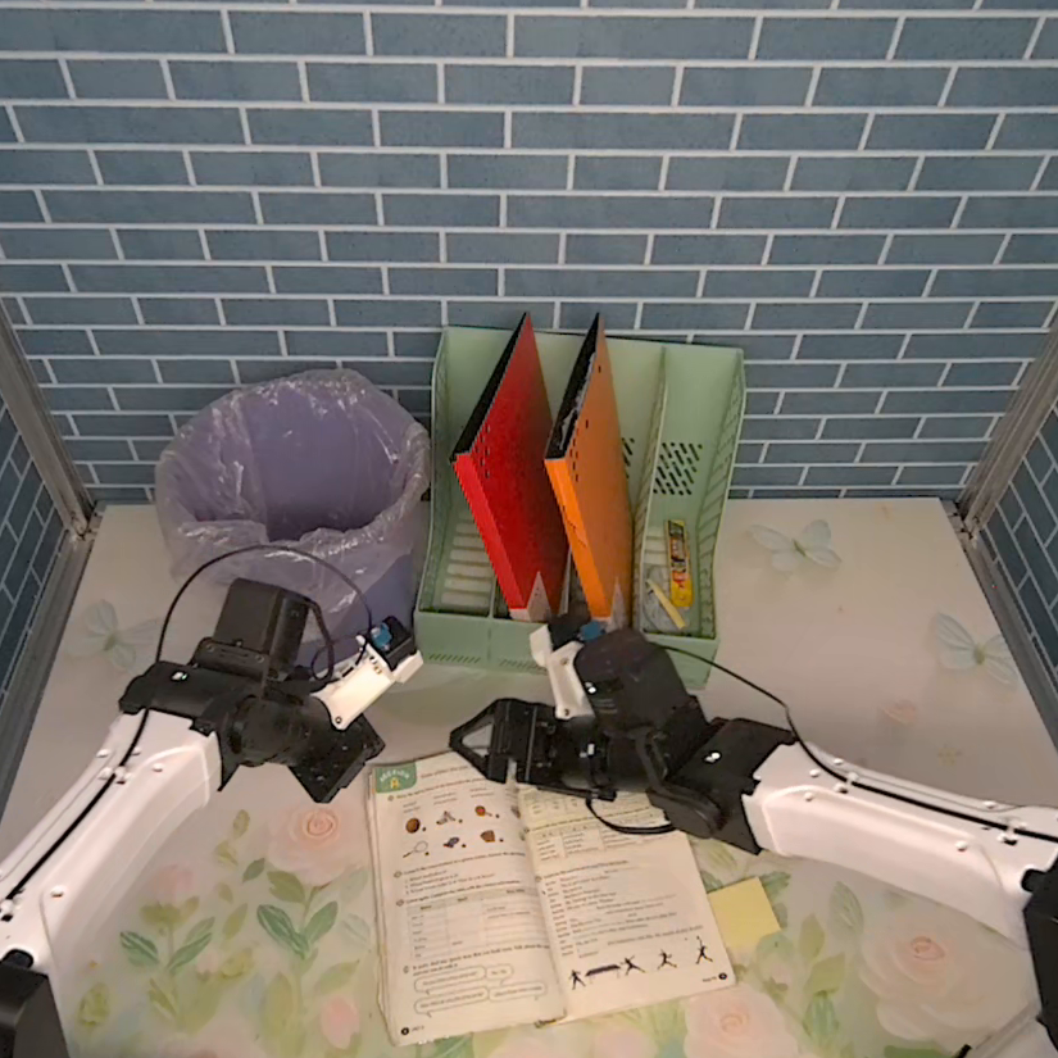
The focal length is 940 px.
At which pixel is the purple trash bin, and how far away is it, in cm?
(314, 478), 101.3 cm
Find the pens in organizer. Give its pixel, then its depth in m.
(677, 534), 1.190 m
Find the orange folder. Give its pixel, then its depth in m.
(586, 466), 0.890 m
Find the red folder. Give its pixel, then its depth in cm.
(509, 467), 87.3 cm
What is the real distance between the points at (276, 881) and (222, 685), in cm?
37.8
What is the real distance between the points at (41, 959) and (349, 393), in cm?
63.9
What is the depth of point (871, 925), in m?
0.887
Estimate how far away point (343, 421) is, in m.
0.970
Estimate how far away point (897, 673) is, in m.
1.080
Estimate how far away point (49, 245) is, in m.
0.982
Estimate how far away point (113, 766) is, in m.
0.535
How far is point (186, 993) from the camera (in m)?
0.846
